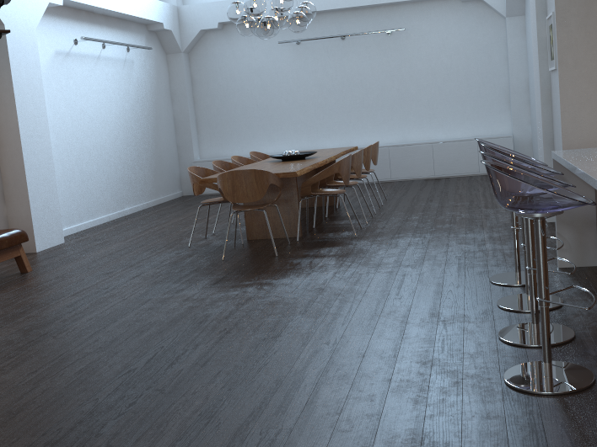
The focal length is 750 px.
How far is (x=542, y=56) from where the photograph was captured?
23.2 ft

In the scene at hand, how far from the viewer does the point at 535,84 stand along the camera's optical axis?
755 centimetres

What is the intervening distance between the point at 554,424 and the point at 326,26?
10.9 metres

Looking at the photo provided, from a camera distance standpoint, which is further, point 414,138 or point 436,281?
point 414,138

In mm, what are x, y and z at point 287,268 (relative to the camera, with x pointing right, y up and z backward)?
(-95, -379, -6390)

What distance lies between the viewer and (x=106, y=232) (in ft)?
31.9

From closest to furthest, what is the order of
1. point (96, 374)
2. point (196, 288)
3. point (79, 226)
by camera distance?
point (96, 374)
point (196, 288)
point (79, 226)

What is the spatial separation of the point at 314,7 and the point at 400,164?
4400mm

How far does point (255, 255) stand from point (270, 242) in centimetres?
64

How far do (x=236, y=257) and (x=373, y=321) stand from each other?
9.20ft

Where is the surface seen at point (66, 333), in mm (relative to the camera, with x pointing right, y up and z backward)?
(-1521, -723, -5009)

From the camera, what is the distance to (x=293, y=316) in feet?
16.0

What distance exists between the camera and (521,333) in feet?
13.1

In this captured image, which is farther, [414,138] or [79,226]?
[414,138]

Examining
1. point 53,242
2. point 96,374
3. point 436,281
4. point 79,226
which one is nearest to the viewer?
point 96,374

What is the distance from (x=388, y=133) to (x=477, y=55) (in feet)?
6.59

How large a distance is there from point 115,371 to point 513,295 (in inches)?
97.0

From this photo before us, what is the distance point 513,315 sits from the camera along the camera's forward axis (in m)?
4.38

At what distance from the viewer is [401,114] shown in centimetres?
1288

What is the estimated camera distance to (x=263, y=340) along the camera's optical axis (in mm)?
4404

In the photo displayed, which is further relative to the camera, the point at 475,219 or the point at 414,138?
the point at 414,138

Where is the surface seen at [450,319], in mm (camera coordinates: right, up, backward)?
(907, -572, -4431)

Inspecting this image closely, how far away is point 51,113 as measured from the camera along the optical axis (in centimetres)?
964
